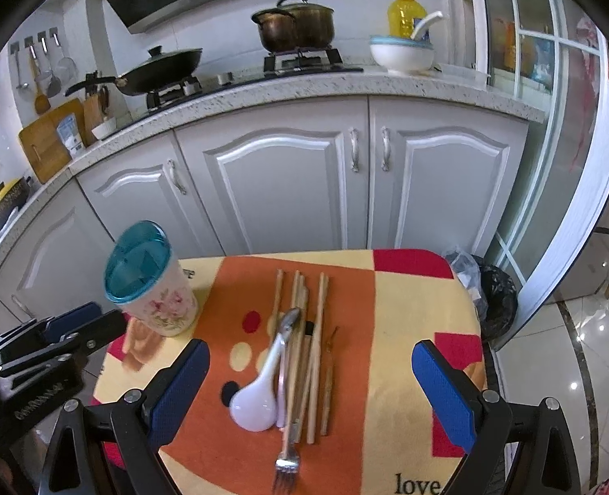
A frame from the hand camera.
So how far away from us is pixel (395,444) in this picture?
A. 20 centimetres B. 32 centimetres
A.
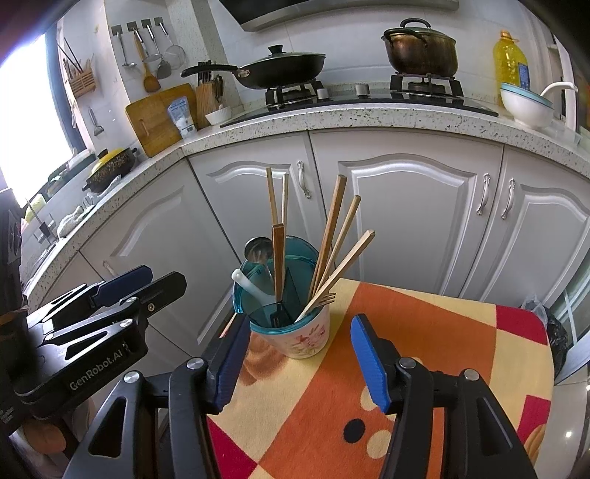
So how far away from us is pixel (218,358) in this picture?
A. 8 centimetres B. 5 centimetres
A.
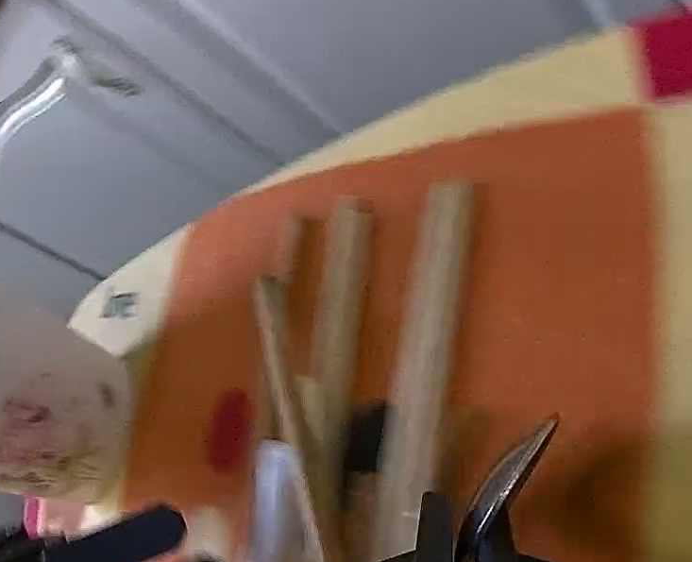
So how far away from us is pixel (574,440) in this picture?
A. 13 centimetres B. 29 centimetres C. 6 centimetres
A.
